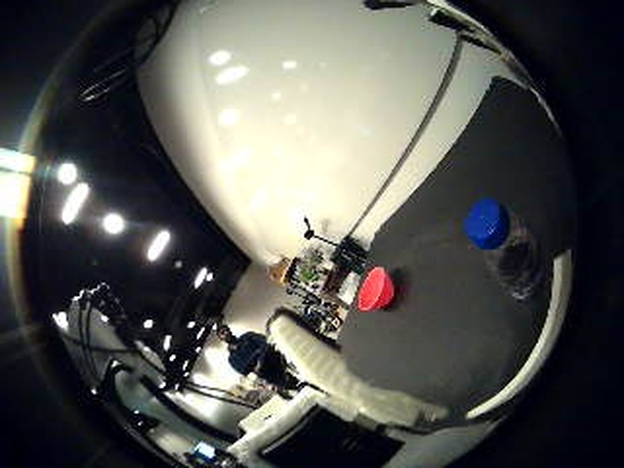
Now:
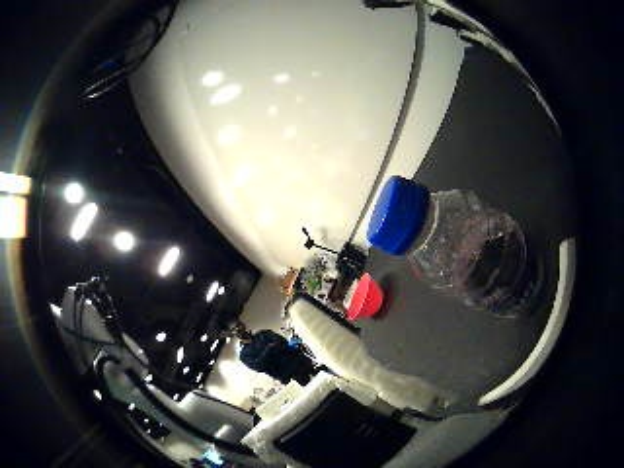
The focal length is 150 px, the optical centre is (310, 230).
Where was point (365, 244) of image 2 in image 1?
[366, 238]
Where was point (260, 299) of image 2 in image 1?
[248, 286]
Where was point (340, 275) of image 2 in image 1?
[336, 267]
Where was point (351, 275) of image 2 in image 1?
[347, 268]
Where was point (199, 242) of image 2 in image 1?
[189, 227]
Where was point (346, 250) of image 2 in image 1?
[345, 243]
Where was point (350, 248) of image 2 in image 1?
[349, 241]
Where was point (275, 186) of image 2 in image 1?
[281, 173]
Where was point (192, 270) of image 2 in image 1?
[180, 254]
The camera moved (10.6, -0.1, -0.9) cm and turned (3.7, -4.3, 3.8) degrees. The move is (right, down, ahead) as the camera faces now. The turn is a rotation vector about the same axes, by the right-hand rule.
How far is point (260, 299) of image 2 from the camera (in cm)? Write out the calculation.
Match in image 1: (248, 286)
Lens distortion: small
With the camera's turn undone = (248, 286) rotated by (-3.7, 4.3, -3.8) degrees = (263, 299)
Disparity in x = 263 - 260 = 3 px, too small to triangulate
Estimated depth: about 589.0 cm
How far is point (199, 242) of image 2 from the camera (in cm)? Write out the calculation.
Match in image 1: (189, 227)
Lens distortion: too large to triangulate
Estimated depth: about 326.2 cm
